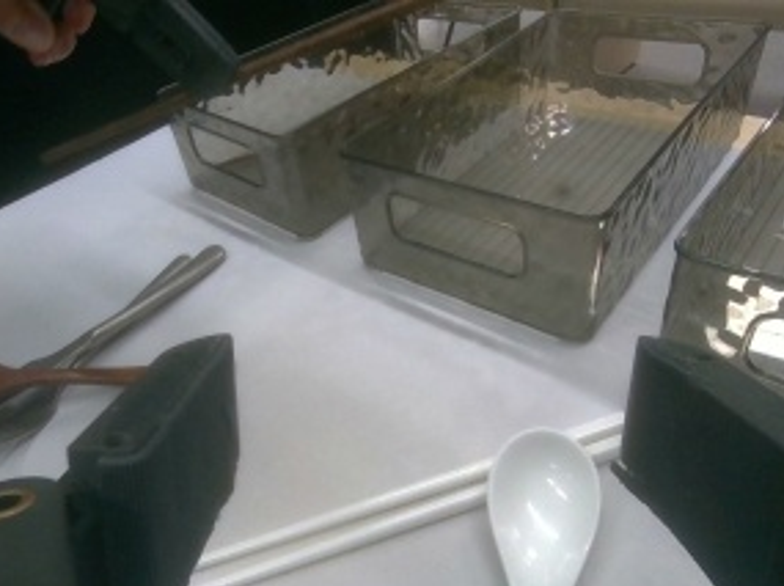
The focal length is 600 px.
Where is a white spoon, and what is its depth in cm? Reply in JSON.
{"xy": [546, 477], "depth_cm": 23.7}
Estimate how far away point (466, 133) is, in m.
0.431
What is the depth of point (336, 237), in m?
0.407
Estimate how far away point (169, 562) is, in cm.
6.9
